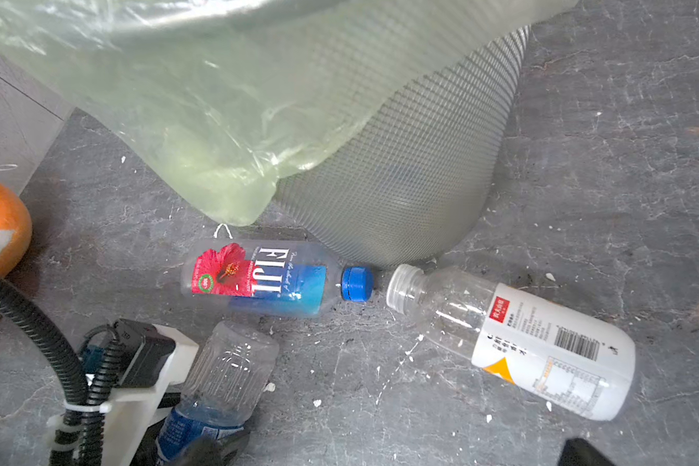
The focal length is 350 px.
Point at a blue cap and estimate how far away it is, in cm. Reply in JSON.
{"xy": [357, 285], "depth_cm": 31.1}
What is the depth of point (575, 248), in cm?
33.0
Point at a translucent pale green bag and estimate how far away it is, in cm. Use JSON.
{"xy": [215, 103], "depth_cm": 11.3}
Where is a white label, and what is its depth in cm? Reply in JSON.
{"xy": [523, 339], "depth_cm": 25.1}
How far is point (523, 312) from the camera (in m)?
0.258
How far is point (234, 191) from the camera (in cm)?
15.6
